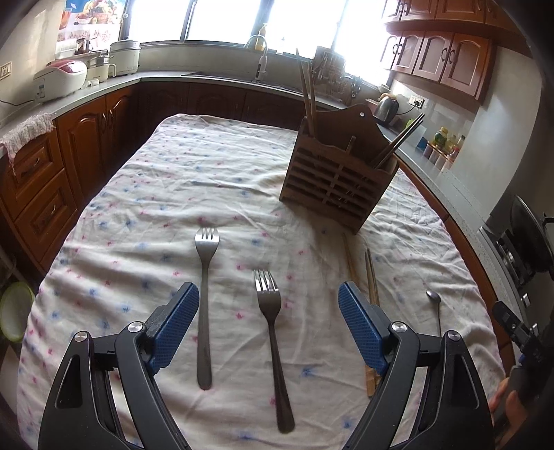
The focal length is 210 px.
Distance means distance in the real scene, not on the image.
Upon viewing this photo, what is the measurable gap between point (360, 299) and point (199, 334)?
144 millimetres

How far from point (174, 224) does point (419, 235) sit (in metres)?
0.47

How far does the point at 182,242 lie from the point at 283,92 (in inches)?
46.13

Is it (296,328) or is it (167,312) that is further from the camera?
(296,328)

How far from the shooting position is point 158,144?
39.8 cm

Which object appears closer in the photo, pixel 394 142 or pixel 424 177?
pixel 394 142

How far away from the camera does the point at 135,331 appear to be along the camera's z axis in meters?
0.07

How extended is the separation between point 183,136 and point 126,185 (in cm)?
22.5

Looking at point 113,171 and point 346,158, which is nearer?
point 346,158

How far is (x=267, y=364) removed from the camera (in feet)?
0.54

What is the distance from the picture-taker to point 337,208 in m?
0.32

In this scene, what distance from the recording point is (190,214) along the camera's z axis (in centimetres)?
27.2

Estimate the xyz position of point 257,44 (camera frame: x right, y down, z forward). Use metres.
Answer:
(-0.068, -1.442, 1.228)

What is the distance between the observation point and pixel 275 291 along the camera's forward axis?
211 millimetres

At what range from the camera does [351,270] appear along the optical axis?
0.27 meters

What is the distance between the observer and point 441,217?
0.54 meters

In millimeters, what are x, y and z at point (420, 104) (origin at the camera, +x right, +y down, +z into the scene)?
(1212, -963, 1143)
